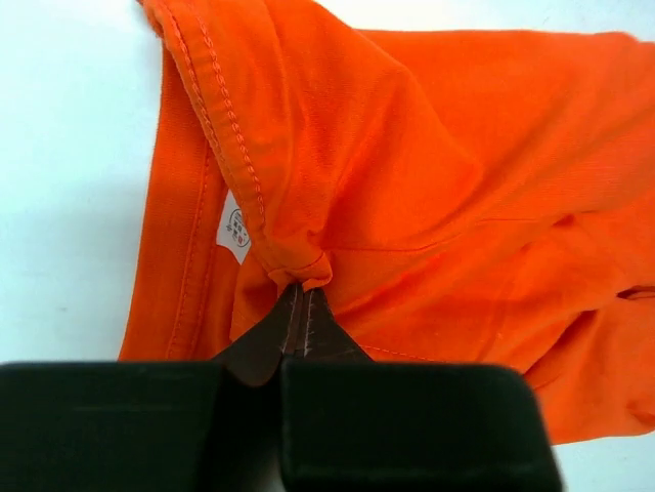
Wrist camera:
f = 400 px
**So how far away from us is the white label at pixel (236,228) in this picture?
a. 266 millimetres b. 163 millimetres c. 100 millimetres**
b.

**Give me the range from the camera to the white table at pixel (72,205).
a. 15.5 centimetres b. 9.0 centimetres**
a.

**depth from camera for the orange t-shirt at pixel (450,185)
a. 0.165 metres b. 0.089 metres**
a.

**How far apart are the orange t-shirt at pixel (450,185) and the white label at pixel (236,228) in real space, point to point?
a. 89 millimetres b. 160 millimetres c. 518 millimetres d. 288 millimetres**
a.

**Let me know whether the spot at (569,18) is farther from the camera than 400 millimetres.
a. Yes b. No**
b.

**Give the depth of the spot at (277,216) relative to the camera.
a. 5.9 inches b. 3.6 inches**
a.

